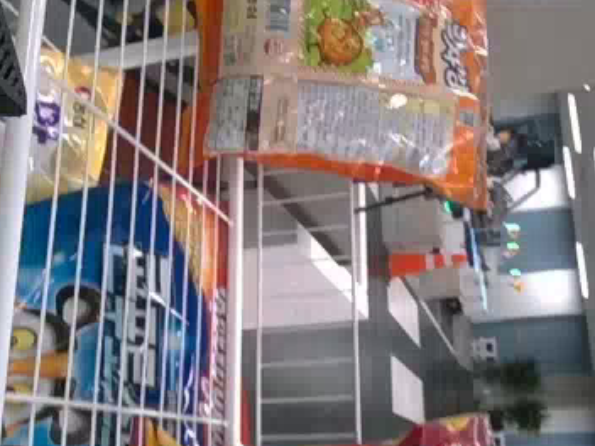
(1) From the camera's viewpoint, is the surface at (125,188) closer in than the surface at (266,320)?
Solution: Yes
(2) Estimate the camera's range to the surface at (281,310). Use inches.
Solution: 91.8 inches
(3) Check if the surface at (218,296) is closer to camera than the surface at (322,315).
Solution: Yes
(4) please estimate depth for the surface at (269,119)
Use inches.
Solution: 18.7 inches
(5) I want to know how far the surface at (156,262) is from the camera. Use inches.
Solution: 19.3 inches
